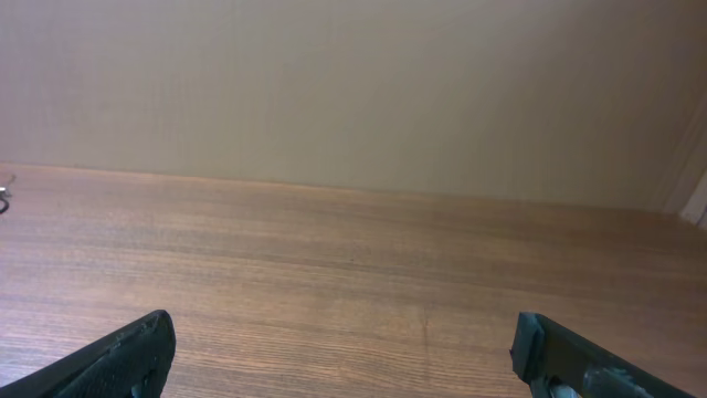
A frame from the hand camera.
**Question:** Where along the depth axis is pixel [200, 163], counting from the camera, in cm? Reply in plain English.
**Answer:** The camera is separated from pixel [200, 163] by 63.8 cm.

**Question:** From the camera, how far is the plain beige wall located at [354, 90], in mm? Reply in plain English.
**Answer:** The depth of the plain beige wall located at [354, 90] is 564 mm.

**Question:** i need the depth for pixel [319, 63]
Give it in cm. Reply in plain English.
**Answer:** Relative to the camera, pixel [319, 63] sits at a depth of 55.1 cm.

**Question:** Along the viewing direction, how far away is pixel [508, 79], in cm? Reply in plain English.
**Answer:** In camera coordinates, pixel [508, 79] has a depth of 54.2 cm.

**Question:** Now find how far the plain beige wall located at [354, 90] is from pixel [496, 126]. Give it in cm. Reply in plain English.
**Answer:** The 3D distance between pixel [496, 126] and the plain beige wall located at [354, 90] comes to 23.6 cm.

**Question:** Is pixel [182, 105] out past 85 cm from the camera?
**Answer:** No

